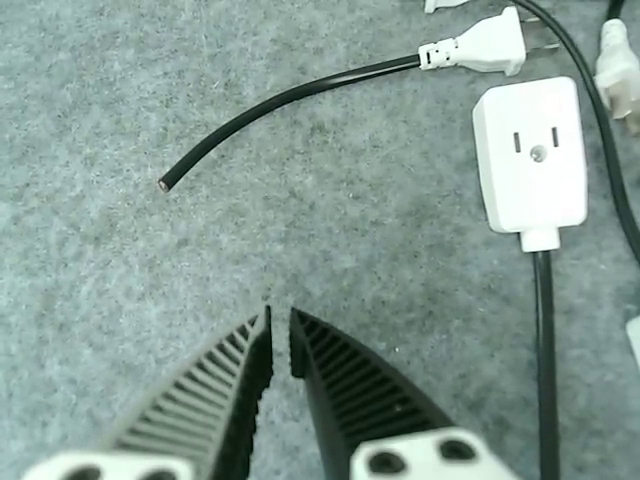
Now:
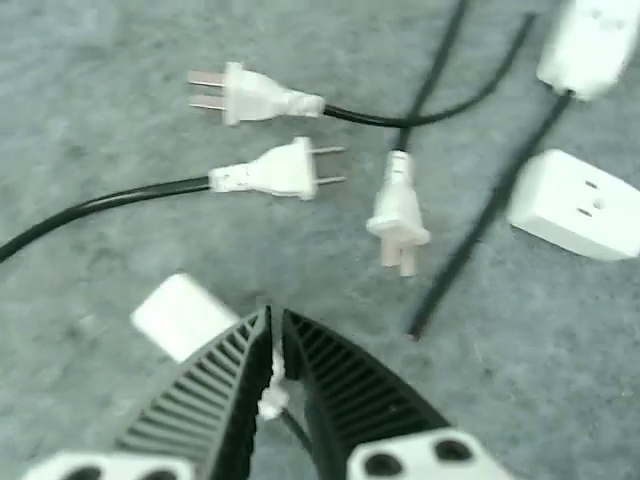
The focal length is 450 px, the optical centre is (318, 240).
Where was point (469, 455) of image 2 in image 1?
on the gripper
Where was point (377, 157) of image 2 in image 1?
[586, 31]
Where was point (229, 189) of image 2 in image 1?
[436, 65]
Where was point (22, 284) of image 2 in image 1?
[246, 159]
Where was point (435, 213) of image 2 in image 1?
out of view
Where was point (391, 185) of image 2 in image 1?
[612, 46]
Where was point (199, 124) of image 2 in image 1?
[397, 15]
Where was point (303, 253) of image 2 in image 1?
hidden
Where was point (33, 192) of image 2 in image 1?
[251, 84]
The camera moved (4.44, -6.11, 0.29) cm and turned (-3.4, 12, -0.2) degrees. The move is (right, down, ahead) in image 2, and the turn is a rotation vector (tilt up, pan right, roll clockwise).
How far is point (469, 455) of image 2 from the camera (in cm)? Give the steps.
Match in image 1: it moves with the camera, so can't triangulate
Estimated depth ~ 7.4 cm
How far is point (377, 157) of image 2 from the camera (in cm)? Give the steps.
Match in image 1: (586, 31)
Lens distortion: small
Corrected for the turn = (586, 31) rotated by (3.4, -12, 0.2) degrees = (477, 20)
Disparity in y = 20 - 157 = -137 px
Pixels from centre = 20 - 240 = -220 px
Depth = (focal length * move down - pixels from centre * move ahead) / disparity = (450 * (-6.11) - (-220) * 0.29) / (-137) = (-2749.5 - (-63.8)) / (-137) = -2685.7 / (-137) = 19.6 cm
